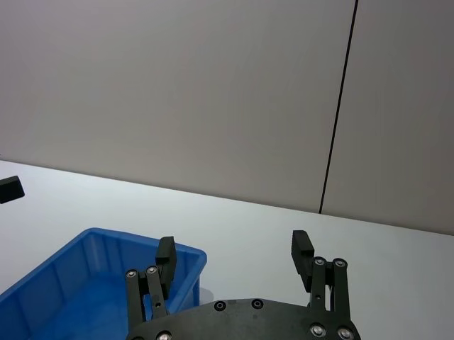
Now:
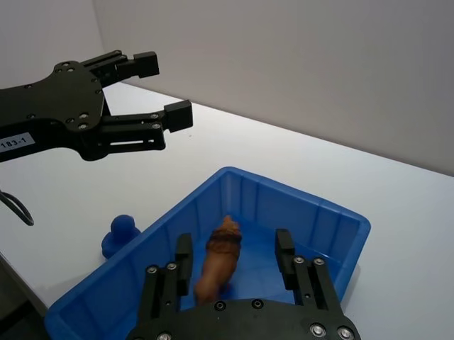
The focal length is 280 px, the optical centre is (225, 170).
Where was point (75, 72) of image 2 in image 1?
out of view
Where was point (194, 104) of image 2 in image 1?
[73, 174]
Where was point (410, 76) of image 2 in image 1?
[242, 137]
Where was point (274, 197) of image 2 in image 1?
[134, 249]
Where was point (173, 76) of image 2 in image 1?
[49, 148]
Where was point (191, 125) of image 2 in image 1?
[21, 196]
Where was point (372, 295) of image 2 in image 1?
hidden
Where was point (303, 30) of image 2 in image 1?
[160, 106]
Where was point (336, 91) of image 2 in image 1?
[195, 152]
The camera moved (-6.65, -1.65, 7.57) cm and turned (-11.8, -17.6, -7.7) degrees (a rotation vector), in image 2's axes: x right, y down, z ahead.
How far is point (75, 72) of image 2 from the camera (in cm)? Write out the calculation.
Match in image 1: out of view, so can't triangulate
Depth ≈ 20.2 cm
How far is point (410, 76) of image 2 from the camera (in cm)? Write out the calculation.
Match in image 1: (242, 137)
Lens distortion: small
Without the rotation = (242, 137) rotated by (11.8, 17.6, 7.7) degrees = (345, 80)
Parallax in x = 345 − 410 = -65 px
Pixels from centre = 345 − 225 = 120 px
Depth = (focal length × move right − pixels from centre × move ahead) / parallax = (280 × (-6.65) − 120 × 7.57) / (-65) = (-1862 − 908.4) / (-65) = -2770.4 / (-65) = 42.6 cm
